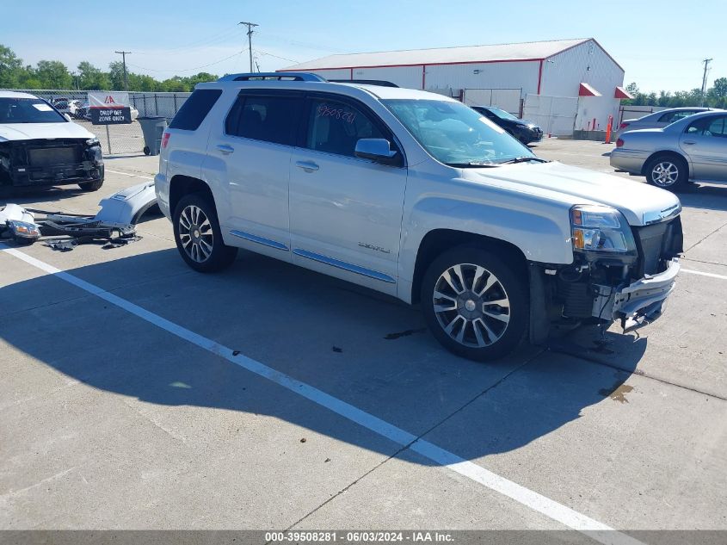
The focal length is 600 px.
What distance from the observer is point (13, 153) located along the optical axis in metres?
10.2

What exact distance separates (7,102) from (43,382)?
9506 mm

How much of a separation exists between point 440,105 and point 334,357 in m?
2.54

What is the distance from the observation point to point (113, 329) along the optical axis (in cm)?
501

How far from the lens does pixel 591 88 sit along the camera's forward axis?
1694 inches

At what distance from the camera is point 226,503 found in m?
2.92

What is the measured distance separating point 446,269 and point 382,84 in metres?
2.46

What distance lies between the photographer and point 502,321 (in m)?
4.32

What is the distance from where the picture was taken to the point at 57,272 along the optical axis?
6.57 m

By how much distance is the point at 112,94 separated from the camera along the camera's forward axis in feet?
63.0

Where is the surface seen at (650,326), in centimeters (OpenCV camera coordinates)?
(255, 48, 532)

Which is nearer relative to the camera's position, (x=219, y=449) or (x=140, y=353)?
(x=219, y=449)

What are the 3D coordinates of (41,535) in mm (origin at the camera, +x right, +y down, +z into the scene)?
(-1455, 1187, 2709)

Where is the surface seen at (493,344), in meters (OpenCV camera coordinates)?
(0.95, 0.53, 4.37)

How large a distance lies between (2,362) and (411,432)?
3.06 metres

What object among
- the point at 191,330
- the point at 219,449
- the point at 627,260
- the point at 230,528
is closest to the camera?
the point at 230,528

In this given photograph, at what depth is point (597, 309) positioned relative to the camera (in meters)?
4.03

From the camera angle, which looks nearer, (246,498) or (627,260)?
(246,498)

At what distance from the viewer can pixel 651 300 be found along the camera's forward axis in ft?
14.1

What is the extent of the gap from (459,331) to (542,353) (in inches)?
27.9

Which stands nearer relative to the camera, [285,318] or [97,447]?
[97,447]

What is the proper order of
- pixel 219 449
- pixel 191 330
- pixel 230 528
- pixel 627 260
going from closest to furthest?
pixel 230 528
pixel 219 449
pixel 627 260
pixel 191 330

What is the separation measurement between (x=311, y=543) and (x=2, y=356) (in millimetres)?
3115
